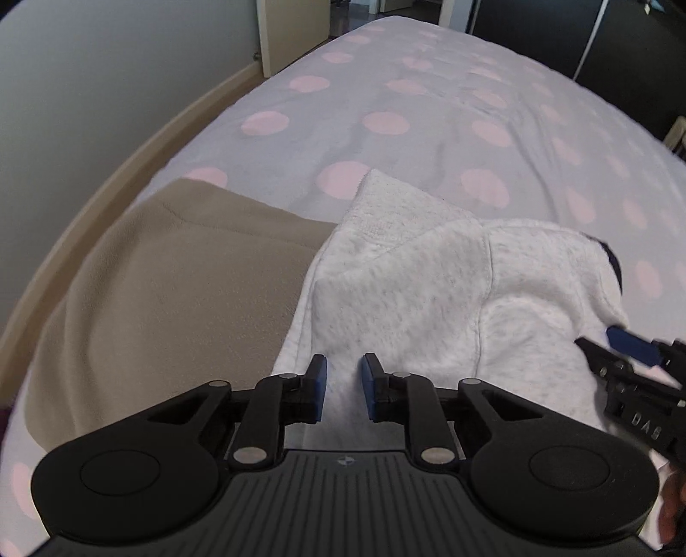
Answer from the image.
In camera coordinates, pixel (x=305, y=343) has a depth of 14.4 cm.
The estimated depth of pixel (x=441, y=166) from the camera is 37.1 cm.
In this image, the depth of pixel (x=374, y=96) is roughly 44.1 cm.
The distance between the lens and pixel (x=479, y=235) is 15.9 cm.
